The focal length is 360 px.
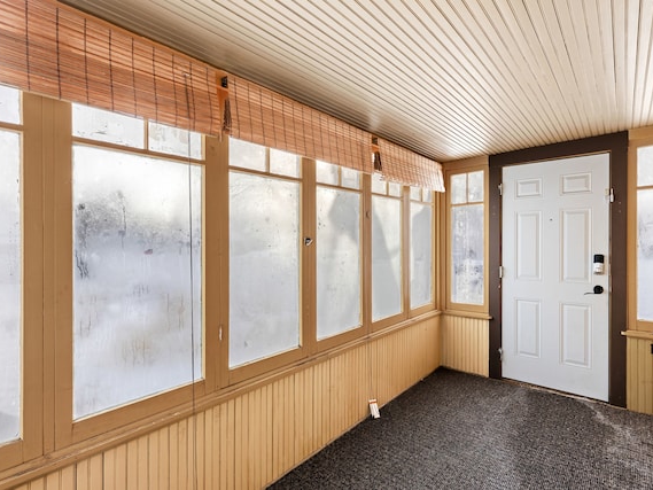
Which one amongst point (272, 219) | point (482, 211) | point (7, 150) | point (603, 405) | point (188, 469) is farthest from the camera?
point (482, 211)

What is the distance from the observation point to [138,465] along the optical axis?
1680 mm

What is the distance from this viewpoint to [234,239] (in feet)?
6.98

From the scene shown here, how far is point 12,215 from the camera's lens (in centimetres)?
139

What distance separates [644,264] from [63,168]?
13.9ft

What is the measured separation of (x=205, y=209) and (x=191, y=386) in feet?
3.05

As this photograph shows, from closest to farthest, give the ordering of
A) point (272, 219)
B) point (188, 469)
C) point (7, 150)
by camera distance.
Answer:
point (7, 150), point (188, 469), point (272, 219)

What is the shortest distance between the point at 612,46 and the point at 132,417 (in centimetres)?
292

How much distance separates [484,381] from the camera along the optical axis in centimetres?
390

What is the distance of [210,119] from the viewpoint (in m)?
1.87

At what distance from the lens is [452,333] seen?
4.29m

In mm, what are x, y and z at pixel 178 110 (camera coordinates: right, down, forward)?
(-701, -638, 1732)

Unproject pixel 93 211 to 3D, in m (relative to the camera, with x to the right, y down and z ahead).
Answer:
(-1.01, -0.14, 1.59)

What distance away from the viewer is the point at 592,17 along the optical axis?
1539mm

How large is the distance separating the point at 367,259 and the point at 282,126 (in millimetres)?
1407

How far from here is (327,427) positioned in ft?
8.94

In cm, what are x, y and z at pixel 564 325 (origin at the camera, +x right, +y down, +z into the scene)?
(238, 80, 354)

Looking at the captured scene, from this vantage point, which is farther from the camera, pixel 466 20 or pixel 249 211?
pixel 249 211

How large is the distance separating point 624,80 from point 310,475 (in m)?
3.19

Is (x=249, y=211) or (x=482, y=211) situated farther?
(x=482, y=211)

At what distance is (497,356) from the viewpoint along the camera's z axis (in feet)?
12.9

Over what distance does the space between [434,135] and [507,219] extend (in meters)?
1.37

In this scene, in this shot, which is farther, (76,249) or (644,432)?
(644,432)
